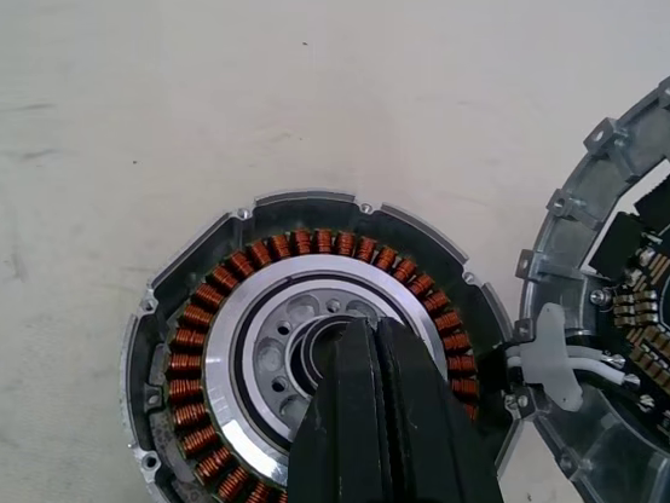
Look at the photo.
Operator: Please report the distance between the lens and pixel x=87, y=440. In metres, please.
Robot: The camera is 0.111 m from pixel x=87, y=440.
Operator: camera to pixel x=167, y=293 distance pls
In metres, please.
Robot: Approximately 0.109 m.
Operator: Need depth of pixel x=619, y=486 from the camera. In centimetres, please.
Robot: The depth is 8.3 cm.
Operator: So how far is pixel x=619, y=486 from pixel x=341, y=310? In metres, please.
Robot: Looks like 0.064 m.
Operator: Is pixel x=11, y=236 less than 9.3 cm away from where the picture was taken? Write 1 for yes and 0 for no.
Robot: 0
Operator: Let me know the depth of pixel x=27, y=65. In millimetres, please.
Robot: Looks like 167 mm.
